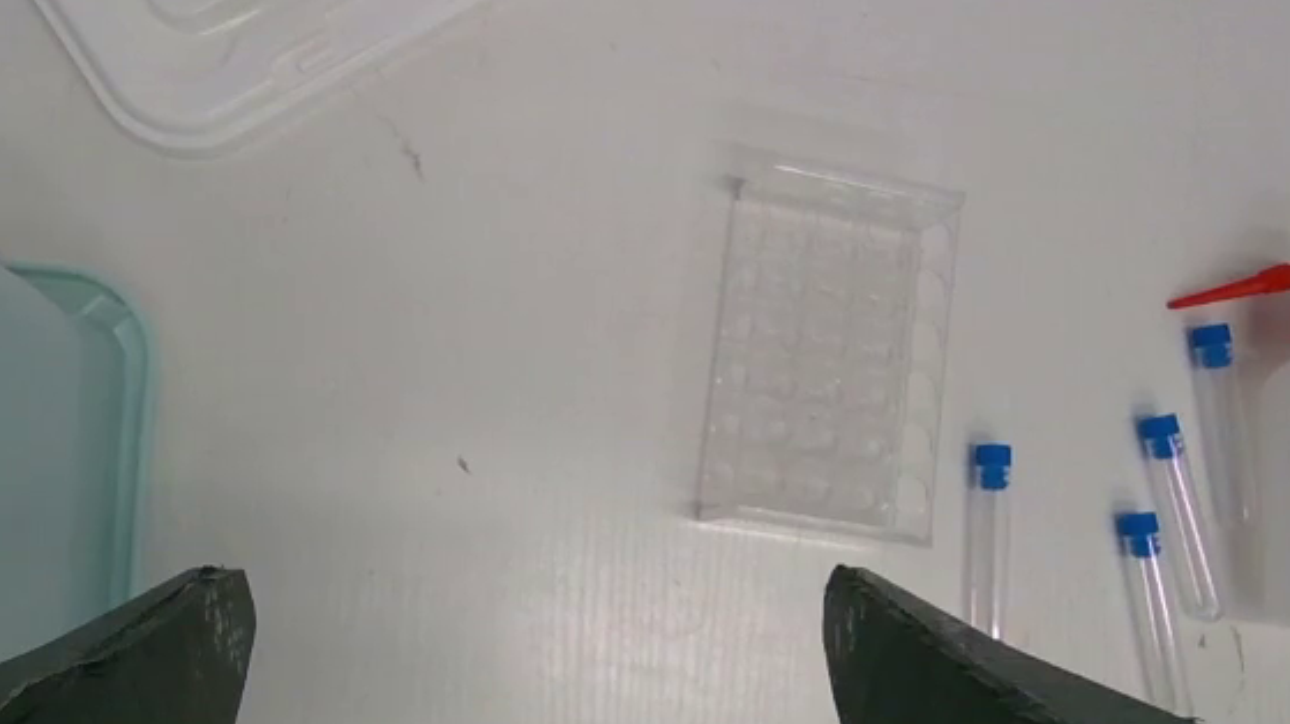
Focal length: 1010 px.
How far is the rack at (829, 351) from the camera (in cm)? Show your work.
Physical size ≈ 14.2 cm
Edges: (811, 529), (850, 174)
Size in pixels = √((850 − 811)² + (529 − 174)²) = 357 px
Distance from the camera = focal length × physical size ÷ size in pixels = 1010 × 14.2 ÷ 357 = 40.2 cm
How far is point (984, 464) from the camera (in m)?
0.388
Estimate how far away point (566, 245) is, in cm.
37.6
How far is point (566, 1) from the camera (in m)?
0.386
